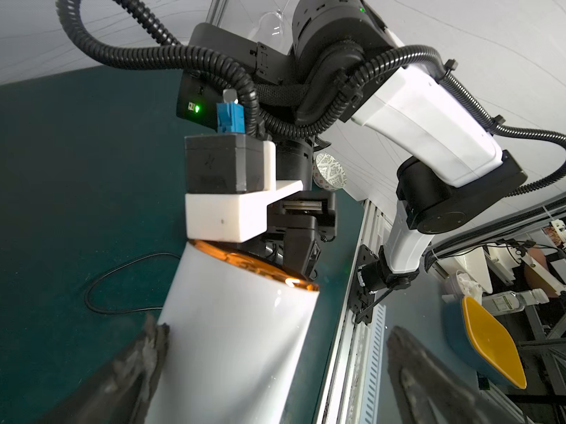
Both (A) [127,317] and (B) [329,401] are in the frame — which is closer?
(A) [127,317]

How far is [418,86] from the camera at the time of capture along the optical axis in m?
0.20

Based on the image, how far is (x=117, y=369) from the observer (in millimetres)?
72

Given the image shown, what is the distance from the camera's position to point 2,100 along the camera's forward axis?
36.0 cm

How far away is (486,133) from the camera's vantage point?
9.89 inches

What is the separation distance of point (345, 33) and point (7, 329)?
0.45 meters

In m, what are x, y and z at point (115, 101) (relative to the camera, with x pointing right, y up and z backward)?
(-0.352, 0.217, -0.479)

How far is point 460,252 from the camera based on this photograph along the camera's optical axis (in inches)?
30.51

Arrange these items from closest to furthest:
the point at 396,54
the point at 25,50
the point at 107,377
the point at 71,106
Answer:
the point at 107,377, the point at 396,54, the point at 25,50, the point at 71,106

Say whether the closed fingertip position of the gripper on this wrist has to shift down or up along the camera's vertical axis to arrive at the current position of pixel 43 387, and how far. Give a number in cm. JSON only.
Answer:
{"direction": "down", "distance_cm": 13.8}

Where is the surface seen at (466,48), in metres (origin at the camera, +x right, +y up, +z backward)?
(0.421, 0.354, -0.550)

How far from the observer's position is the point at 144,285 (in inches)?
14.44

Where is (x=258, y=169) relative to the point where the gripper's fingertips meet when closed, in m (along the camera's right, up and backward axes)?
(-0.010, 0.068, -0.024)

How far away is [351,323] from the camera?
0.57m

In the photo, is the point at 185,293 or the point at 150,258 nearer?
the point at 185,293

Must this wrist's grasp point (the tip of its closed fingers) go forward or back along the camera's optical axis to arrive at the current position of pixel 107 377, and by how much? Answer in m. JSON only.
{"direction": "back", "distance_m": 0.027}

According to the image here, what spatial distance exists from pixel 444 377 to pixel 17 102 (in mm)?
608

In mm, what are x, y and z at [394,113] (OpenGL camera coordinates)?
(100, 83, -214)

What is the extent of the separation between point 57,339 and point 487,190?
0.54m

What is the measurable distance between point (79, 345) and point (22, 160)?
0.888 ft

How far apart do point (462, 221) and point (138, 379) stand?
39.5cm

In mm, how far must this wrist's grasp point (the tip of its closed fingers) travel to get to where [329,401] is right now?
463

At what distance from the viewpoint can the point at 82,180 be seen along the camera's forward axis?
0.38 metres

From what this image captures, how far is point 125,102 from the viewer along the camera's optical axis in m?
0.49

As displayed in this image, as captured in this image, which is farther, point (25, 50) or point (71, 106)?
point (71, 106)

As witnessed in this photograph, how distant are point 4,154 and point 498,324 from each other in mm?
1233

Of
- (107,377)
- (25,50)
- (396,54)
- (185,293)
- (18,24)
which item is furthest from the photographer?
(25,50)
